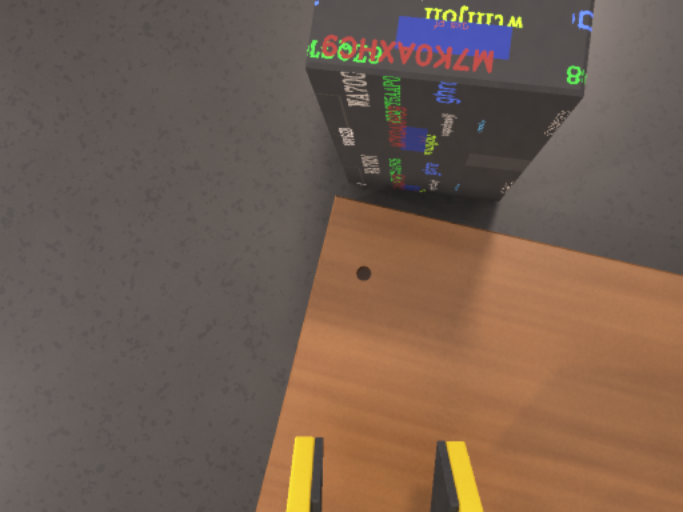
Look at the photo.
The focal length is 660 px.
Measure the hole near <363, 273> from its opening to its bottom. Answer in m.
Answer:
approximately 0.005 m
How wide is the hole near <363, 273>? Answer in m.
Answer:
approximately 0.004 m
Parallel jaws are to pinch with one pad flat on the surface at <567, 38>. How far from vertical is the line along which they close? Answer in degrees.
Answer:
approximately 0 deg
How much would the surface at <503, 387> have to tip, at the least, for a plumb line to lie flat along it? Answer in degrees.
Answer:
approximately 90 deg
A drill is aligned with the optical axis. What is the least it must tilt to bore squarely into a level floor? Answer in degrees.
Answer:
approximately 8 deg
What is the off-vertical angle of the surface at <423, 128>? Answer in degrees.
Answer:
approximately 0 deg
